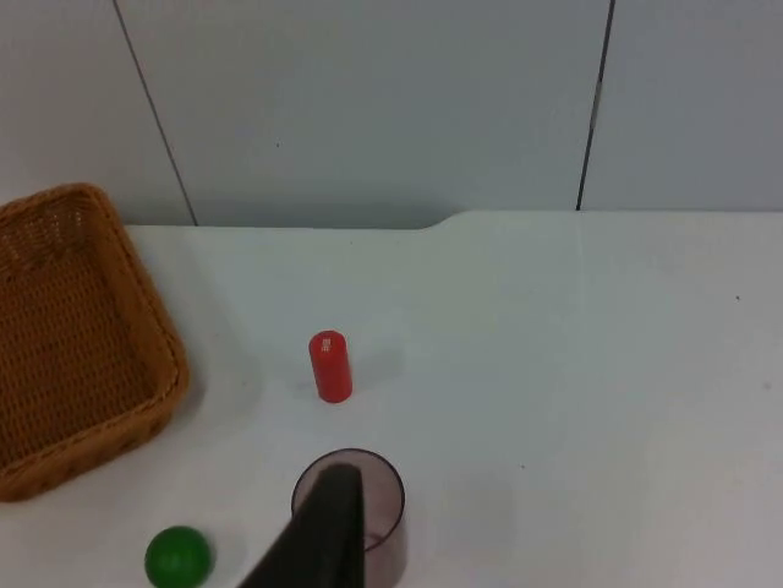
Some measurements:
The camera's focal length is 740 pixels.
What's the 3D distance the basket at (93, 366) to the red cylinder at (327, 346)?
about 22.0 centimetres
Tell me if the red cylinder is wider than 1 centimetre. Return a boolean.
true
